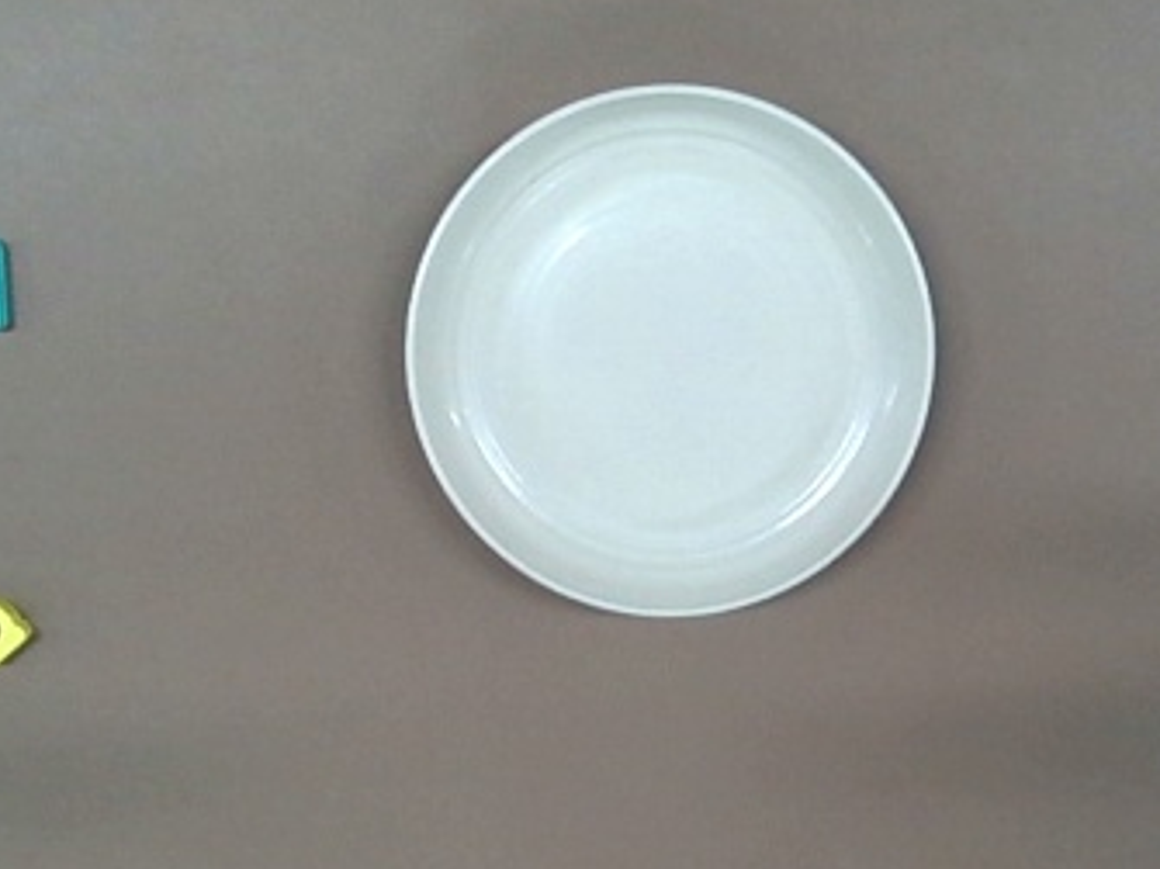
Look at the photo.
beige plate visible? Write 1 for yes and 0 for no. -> 1
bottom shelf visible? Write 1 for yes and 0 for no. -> 0
